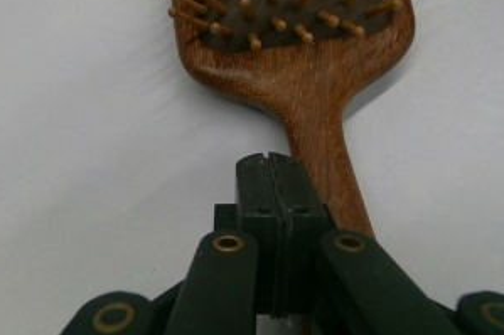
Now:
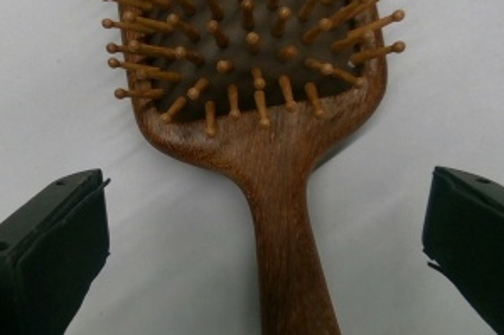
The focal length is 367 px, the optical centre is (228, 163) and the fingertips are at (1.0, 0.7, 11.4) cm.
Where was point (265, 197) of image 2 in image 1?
[304, 119]
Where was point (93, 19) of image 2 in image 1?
[137, 0]
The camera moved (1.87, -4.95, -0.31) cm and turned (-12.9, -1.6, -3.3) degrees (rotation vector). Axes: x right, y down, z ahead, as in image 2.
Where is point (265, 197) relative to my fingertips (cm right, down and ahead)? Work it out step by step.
Match in image 1: (304, 119)
Lens distortion: small
Corrected for the turn = (304, 119) rotated by (12.9, 1.6, 3.3) degrees = (324, 36)
Shift in y = 36 - 197 = -161 px
Pixels from centre = 36 - 163 = -127 px
Depth = (focal length * move down - pixels from centre * move ahead) / shift = (367 * (-4.95) - (-127) * (-0.31)) / (-161) = (-1816.65 - 39.37) / (-161) = -1856.02 / (-161) = 11.5 cm
Right of the camera = (x - centre x) * depth / focal length = (265 - 228) * 11.5 / 367 = 1.2 cm
Down from the camera = (y - centre y) * depth / focal length = (197 - 163) * 11.5 / 367 = 1.1 cm
From the fingertips = (right, down, depth) - fingertips = (1.2, 1.1, 11.5) - (1.0, 0.7, 11.4) = (0.2, 0.4, 0.1) cm
Between the fingers? yes
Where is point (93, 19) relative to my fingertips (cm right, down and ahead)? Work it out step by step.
Match in image 1: (137, 0)
Lens distortion: small
Corrected for the turn = (137, 0) rotated by (12.9, 1.6, 3.3) degrees = (149, -116)
Shift in y = -116 - 19 = -135 px
Pixels from centre = -116 - 163 = -279 px
Depth = (focal length * move down - pixels from centre * move ahead) / shift = (367 * (-4.95) - (-279) * (-0.31)) / (-135) = (-1816.65 - 86.49) / (-135) = -1903.14 / (-135) = 14.1 cm
Right of the camera = (x - centre x) * depth / focal length = (93 - 228) * 14.1 / 367 = -5.2 cm
Down from the camera = (y - centre y) * depth / focal length = (19 - 163) * 14.1 / 367 = -5.5 cm
From the fingertips = (right, down, depth) - fingertips = (-5.2, -5.5, 14.1) - (1.0, 0.7, 11.4) = (-6.2, -6.2, 2.7) cm
Between the fingers? no
